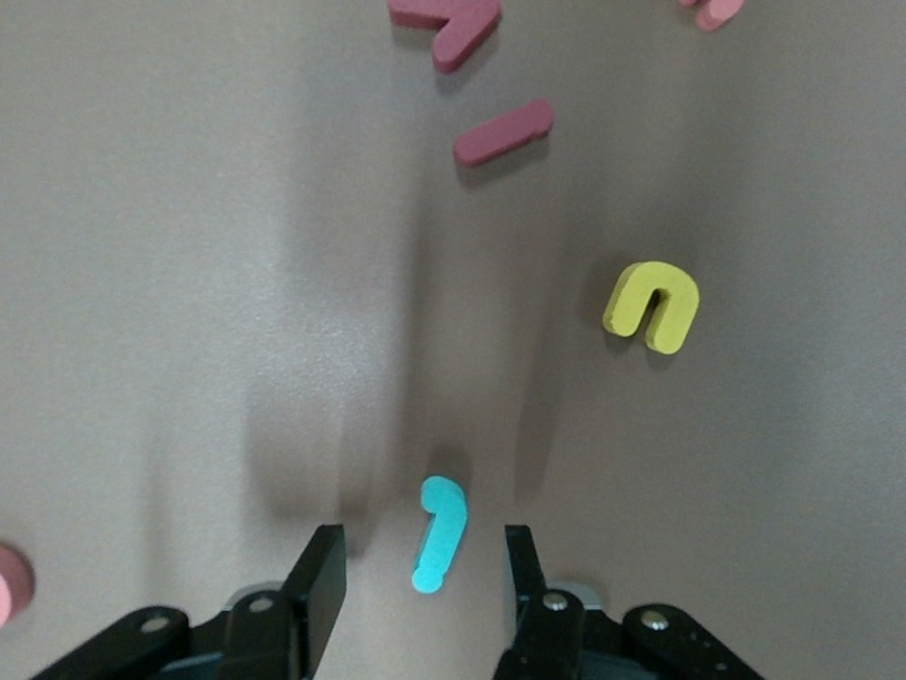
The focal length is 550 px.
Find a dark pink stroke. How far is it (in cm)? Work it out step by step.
Position in the image: (504, 131)
Edges: (455, 155), (553, 112)
Apparent size = sqrt((553 - 455)^2 + (155 - 112)^2) = 107 px
Actual size: about 3.0 cm
Distance from the camera = focal length * actual size / apparent size = 550 * 3.0 / 107 = 15.4 cm
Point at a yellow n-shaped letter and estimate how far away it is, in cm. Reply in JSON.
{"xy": [654, 276], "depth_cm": 15.7}
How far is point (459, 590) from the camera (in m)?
0.17
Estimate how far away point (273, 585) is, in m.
0.17
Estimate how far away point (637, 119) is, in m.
0.16
